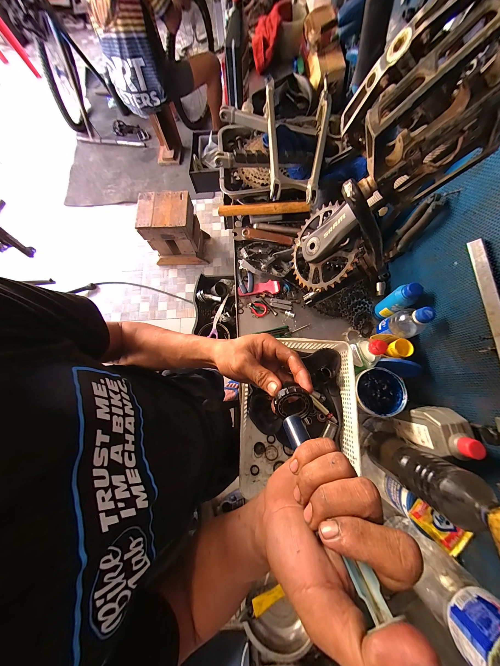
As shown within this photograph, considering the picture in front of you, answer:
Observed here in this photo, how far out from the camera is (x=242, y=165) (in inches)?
22.09

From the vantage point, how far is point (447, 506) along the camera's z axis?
0.974 feet

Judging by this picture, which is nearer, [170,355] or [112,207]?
[170,355]

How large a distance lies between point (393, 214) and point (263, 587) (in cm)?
88.7

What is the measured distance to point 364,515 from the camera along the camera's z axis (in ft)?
0.462

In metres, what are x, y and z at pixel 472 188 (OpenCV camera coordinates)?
(0.375, -0.243, 0.360)

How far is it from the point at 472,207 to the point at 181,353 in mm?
550

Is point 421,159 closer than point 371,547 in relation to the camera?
No

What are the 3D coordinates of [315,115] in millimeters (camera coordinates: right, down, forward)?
(204, -678, 665)

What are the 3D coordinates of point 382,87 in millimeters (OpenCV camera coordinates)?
(94, -174, 151)

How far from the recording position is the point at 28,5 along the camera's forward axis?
46.50 inches

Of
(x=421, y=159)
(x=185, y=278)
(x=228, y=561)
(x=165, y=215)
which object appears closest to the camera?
(x=421, y=159)

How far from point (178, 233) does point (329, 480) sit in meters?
1.429

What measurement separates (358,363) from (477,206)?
342 mm

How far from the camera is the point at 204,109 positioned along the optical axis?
1.831 meters

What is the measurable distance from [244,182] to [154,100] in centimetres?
140.9

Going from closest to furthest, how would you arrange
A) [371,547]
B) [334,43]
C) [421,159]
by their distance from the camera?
1. [371,547]
2. [421,159]
3. [334,43]

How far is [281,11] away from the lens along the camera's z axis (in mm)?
766

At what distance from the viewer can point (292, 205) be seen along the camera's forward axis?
59.9 cm

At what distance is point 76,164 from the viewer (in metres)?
1.845

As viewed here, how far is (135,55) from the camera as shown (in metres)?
1.204

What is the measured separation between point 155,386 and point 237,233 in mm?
499
